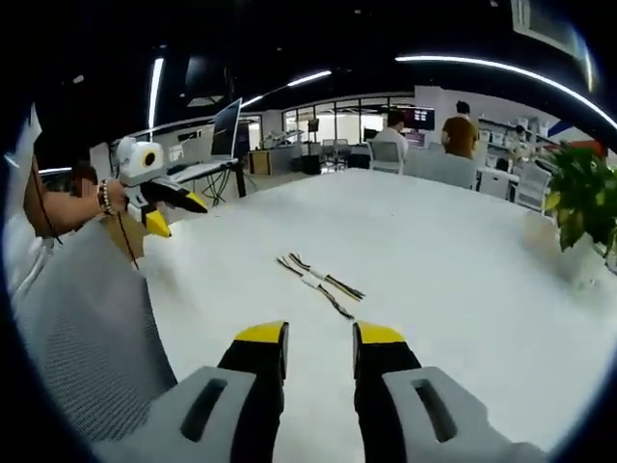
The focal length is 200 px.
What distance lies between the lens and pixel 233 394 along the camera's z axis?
0.05m

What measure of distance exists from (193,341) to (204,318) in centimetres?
4.2

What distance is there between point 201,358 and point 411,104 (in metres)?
6.23

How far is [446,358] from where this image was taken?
0.16 metres

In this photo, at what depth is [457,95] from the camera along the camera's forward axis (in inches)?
127.57

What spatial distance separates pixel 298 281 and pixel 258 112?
668.2cm

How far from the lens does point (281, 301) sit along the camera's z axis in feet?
0.89

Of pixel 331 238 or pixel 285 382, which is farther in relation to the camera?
pixel 331 238

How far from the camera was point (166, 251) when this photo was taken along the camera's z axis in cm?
40.8

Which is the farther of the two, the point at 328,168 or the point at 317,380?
the point at 328,168

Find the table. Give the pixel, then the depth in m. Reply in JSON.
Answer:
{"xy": [464, 261], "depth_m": 0.314}

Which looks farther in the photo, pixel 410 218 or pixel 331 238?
pixel 410 218

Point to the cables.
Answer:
(319,280)

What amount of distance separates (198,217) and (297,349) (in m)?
0.59

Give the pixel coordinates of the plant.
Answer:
(581,203)

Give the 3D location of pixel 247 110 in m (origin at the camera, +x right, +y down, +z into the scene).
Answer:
(-2.110, -3.862, 5.162)

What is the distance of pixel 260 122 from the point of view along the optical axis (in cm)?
555.3

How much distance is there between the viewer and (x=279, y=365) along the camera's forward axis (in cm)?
7.1

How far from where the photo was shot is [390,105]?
183.88 inches

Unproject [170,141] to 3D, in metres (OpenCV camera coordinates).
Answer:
(-4.336, -2.822, 4.439)
